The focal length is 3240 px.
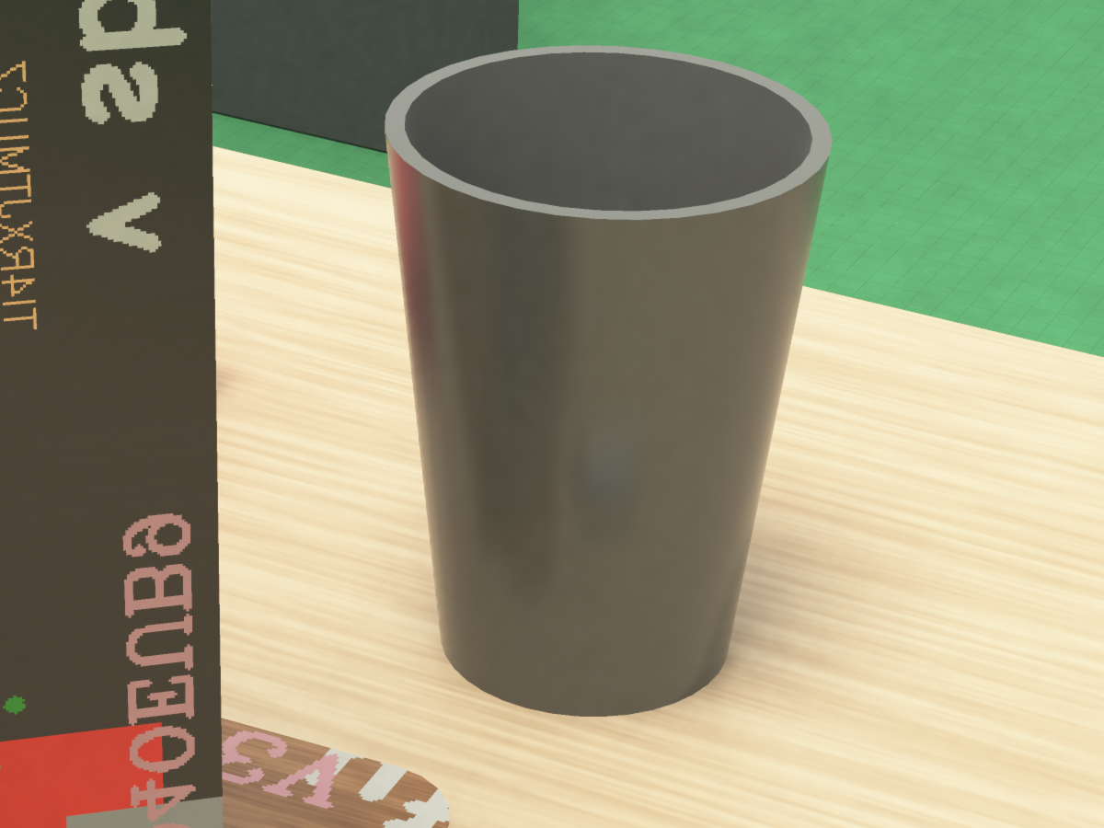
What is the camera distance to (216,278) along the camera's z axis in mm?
649

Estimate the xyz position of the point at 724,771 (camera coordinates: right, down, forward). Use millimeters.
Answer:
(27, 55, 499)

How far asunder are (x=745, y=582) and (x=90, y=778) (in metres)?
0.202

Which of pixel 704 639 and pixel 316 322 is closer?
pixel 704 639

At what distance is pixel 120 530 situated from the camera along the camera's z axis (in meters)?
0.354

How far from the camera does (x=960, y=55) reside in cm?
299.1

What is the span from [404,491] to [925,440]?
0.099 metres

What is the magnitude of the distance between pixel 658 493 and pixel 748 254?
41mm

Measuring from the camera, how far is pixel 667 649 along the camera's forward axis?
50.8 cm

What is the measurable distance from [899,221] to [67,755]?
232.3cm

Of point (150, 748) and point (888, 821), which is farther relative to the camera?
point (888, 821)

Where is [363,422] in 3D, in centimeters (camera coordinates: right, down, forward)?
(-3.5, 0.2, 59.6)

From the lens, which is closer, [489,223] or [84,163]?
[84,163]

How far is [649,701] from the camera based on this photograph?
513 millimetres

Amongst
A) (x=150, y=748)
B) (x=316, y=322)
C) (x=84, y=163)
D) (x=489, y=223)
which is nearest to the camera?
(x=84, y=163)

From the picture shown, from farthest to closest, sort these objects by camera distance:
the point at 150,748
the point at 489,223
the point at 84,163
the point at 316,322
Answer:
the point at 316,322 > the point at 489,223 > the point at 150,748 > the point at 84,163

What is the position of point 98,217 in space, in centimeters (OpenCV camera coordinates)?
(-4.7, -2.0, 33.6)

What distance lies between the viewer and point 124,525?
0.354 m

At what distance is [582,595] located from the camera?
0.498 metres

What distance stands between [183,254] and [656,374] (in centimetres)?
14.7

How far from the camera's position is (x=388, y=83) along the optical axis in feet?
8.882

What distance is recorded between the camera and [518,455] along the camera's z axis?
48.7 centimetres

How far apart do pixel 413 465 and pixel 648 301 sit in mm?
123
